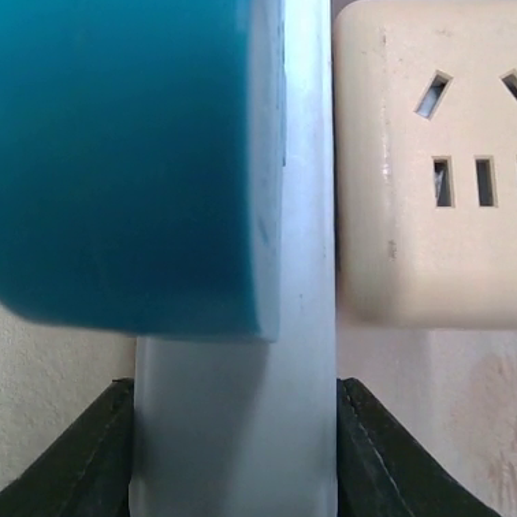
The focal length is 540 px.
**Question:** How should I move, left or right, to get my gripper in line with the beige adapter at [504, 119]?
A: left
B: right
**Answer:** B

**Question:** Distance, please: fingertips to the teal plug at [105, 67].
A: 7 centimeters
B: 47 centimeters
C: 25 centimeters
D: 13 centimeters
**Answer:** A

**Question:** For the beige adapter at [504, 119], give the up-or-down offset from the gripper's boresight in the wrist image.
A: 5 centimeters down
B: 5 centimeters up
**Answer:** B

